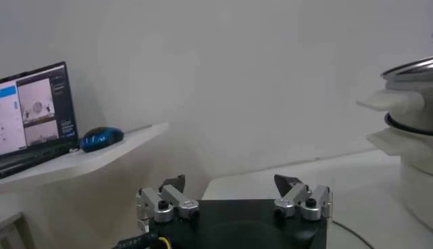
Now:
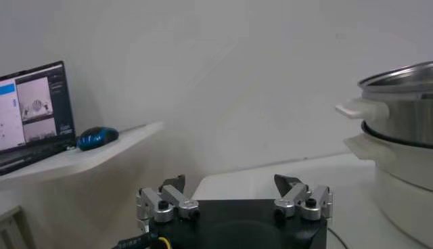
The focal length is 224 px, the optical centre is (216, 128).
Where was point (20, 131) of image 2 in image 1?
[21, 134]
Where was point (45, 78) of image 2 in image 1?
[47, 80]
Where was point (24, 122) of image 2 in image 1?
[25, 125]
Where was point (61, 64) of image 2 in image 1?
[63, 65]
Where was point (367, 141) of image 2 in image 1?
[394, 136]
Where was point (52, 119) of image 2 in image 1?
[54, 121]
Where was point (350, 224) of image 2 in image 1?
[376, 227]
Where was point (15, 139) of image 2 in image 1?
[16, 142]
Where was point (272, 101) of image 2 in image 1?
[282, 99]
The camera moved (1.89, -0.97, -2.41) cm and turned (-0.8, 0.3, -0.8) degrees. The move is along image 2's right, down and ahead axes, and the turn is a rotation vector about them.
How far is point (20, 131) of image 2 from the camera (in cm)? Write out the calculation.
In image 1: (21, 134)
Lens distortion: small
Corrected for the turn = (21, 134) rotated by (0.8, -0.3, 0.8) degrees = (19, 128)
Disparity in y = 128 - 131 = -3 px, too small to triangulate
Depth ~ 72.4 cm
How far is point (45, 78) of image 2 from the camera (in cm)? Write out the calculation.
In image 1: (47, 80)
Lens distortion: small
Corrected for the turn = (47, 80) rotated by (0.8, -0.3, 0.8) degrees = (45, 74)
Disparity in y = 74 - 78 = -4 px, too small to triangulate
Depth ~ 71.6 cm
